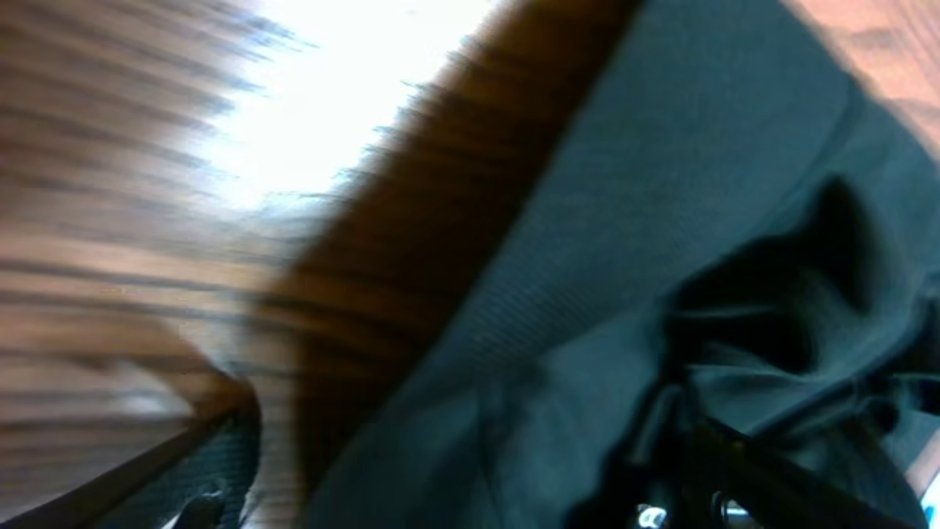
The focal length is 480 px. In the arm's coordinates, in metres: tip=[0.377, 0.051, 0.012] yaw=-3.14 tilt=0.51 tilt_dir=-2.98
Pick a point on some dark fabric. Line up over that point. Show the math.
Dark fabric: at (726, 232)
Going straight down, the gripper lands at: (429, 385)
Error right in the picture ≈ 0.076 m
Error up in the picture ≈ 0.031 m
Picture right, in the arm's axes = (cos(yaw), sin(yaw)) = (cos(-3.14), sin(-3.14)) = (-1.000, -0.002)
Picture up, in the arm's axes = (-sin(yaw), cos(yaw)) = (0.002, -1.000)
Move = error right × picture right + error up × picture up = 0.076 × (-1.000, -0.002) + 0.031 × (0.002, -1.000) = (-0.076, -0.031) m
Target = tip + move = (0.377, 0.051) + (-0.076, -0.031) = (0.301, 0.020) m
Length of the move = √((-0.076)² + (-0.031)²) = 0.082 m
Lined up already (within 0.02 m)? 0.082 ≥ 0.02, so no
